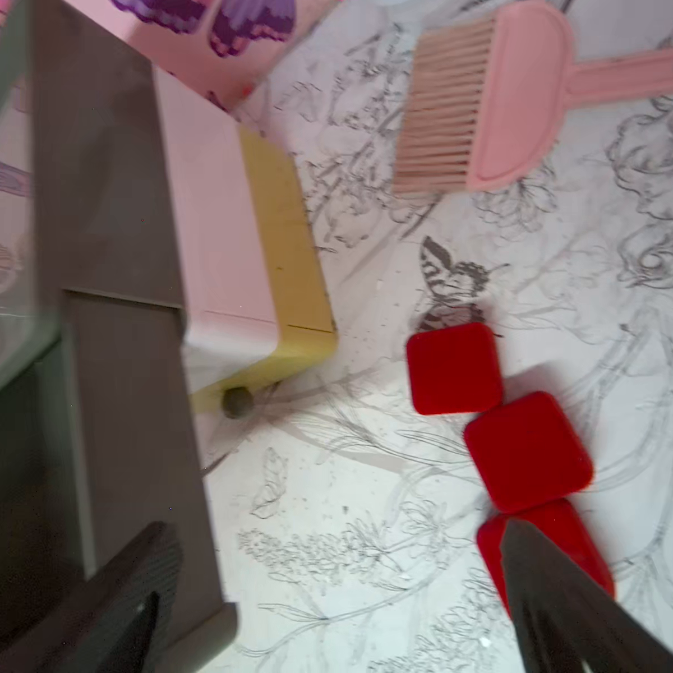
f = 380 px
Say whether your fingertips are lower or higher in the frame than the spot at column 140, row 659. Higher
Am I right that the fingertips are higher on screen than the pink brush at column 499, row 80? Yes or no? No
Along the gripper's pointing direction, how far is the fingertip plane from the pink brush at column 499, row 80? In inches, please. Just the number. 10
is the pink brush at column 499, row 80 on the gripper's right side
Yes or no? Yes
